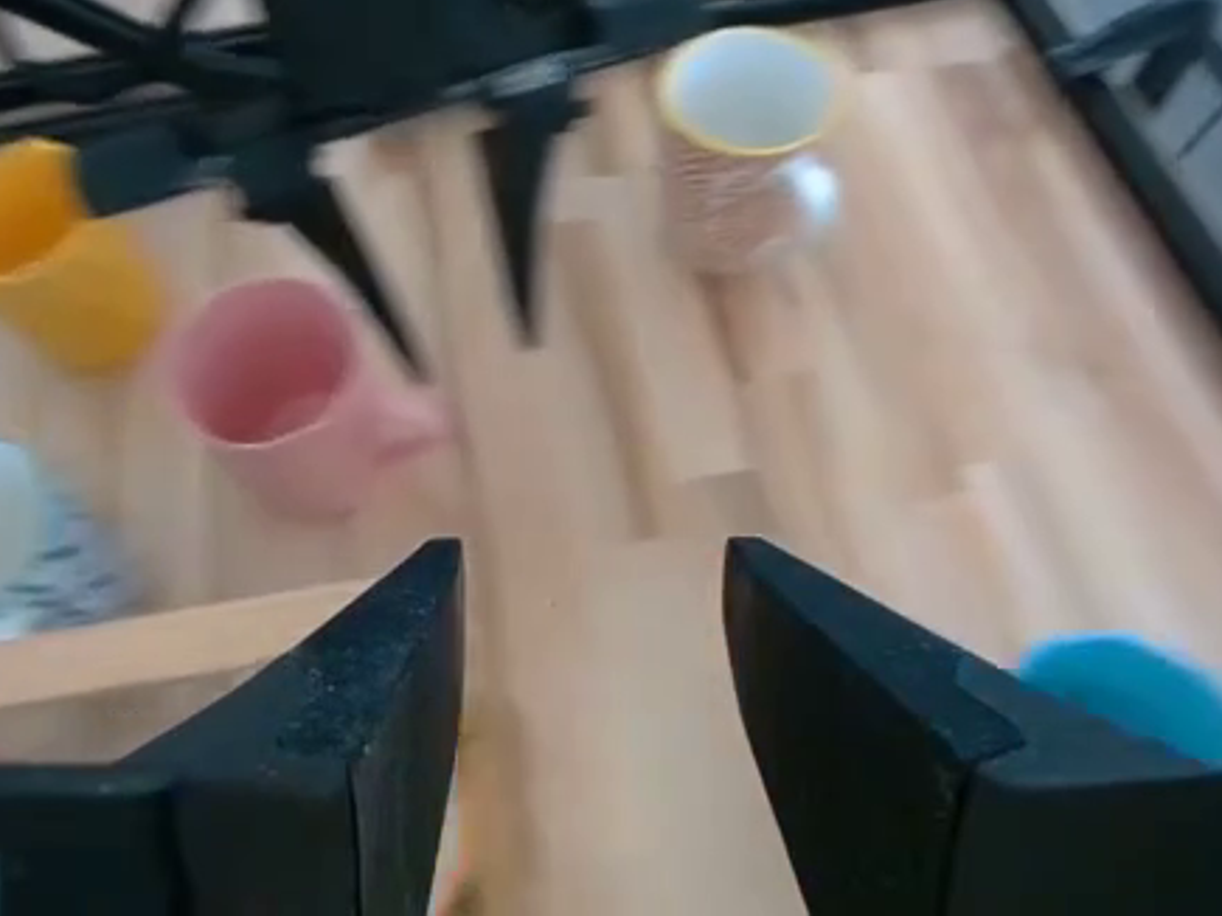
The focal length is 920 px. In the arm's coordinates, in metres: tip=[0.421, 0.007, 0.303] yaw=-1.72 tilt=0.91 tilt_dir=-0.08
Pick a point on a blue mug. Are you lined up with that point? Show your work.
Blue mug: at (1108, 672)
Going straight down, the gripper lands at: (611, 855)
Error right in the picture ≈ 0.176 m
Error up in the picture ≈ 0.049 m
Picture right, in the arm's axes = (cos(yaw), sin(yaw)) = (cos(-1.72), sin(-1.72)) = (-0.149, -0.989)
Picture up, in the arm's axes = (-sin(yaw), cos(yaw)) = (0.989, -0.149)
Move = error right * picture right + error up * picture up = 0.176 * (-0.149, -0.989) + 0.049 * (0.989, -0.149) = (0.022, -0.181) m
New position = tip + move = (0.421, 0.007) + (0.022, -0.181) = (0.443, -0.174) m
Distance to move = sqrt(0.022^2 + (-0.181)^2) = 0.182 m
Lined up (within 0.02 m)? 0.182 >= 0.02, so no
